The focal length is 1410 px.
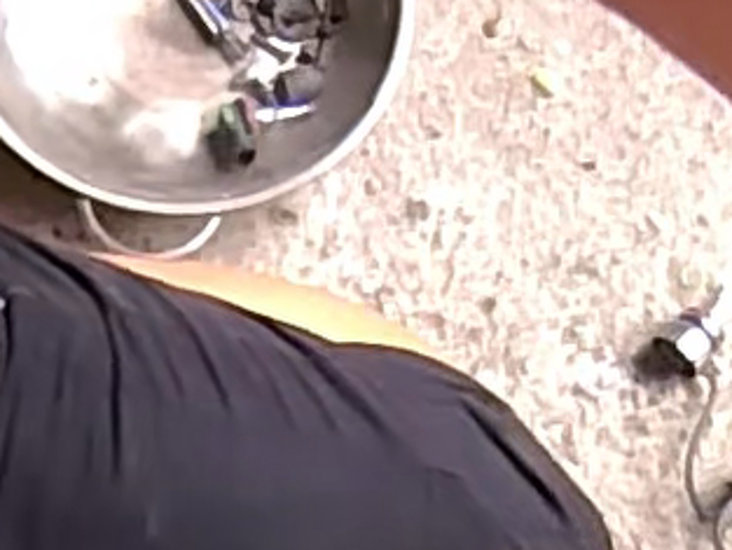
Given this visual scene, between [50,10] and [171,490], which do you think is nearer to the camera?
[171,490]

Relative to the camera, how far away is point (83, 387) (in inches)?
20.40

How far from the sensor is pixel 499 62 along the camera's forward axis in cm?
89.1

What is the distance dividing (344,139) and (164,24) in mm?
147

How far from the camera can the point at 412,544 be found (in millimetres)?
532

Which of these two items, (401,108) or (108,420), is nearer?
(108,420)

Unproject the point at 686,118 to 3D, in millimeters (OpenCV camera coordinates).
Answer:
(205, -100, 885)

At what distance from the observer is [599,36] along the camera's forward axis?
0.891m

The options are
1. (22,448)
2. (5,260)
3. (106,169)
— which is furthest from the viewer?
(106,169)

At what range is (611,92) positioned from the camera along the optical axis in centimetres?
88.7

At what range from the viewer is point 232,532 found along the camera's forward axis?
0.516 meters

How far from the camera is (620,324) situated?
865 mm

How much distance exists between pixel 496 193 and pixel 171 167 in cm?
19.8

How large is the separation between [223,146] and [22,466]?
0.386m

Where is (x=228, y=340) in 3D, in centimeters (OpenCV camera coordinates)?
(-5.4, 2.5, 55.5)

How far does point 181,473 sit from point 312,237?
35.5 cm

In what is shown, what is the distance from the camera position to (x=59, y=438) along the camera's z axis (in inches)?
19.89

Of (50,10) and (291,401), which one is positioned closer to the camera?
(291,401)

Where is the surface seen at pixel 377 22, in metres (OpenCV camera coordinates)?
(0.007, -0.159, 0.879)

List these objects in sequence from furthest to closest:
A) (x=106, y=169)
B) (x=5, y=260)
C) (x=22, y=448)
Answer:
(x=106, y=169) > (x=5, y=260) > (x=22, y=448)

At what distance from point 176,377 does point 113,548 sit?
67 mm

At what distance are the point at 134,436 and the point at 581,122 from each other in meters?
0.452

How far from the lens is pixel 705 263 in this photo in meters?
0.880
